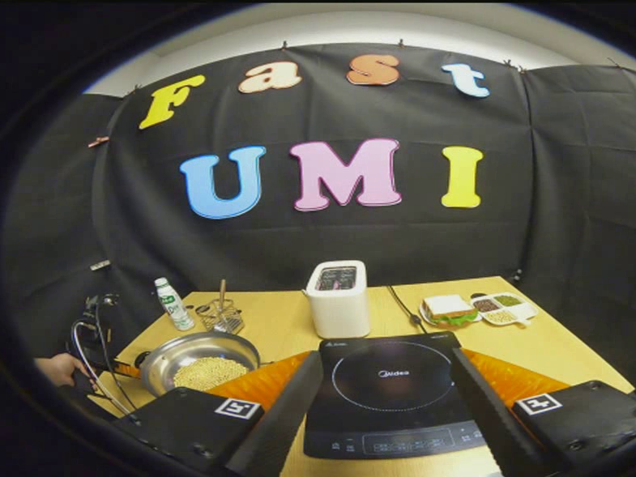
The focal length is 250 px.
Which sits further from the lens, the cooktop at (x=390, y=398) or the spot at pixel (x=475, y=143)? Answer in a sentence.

Given the spot at pixel (x=475, y=143) and the cooktop at (x=390, y=398), the farther one from the lens is the spot at pixel (x=475, y=143).

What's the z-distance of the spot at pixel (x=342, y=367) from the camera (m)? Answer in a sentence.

Seen from the camera, the spot at pixel (x=342, y=367) lies at a depth of 0.358 metres.

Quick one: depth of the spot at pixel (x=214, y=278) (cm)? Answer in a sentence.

The distance between the lens and the spot at pixel (x=214, y=278) is 90.7 centimetres.

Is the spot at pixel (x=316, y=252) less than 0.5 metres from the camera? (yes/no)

No.

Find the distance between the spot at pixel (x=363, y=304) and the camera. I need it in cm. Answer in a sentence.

The spot at pixel (x=363, y=304) has a depth from the camera of 47.2 centimetres.

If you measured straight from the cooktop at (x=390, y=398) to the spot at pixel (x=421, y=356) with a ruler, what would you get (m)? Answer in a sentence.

From the cooktop at (x=390, y=398) to the spot at pixel (x=421, y=356) it is 0.118 metres.

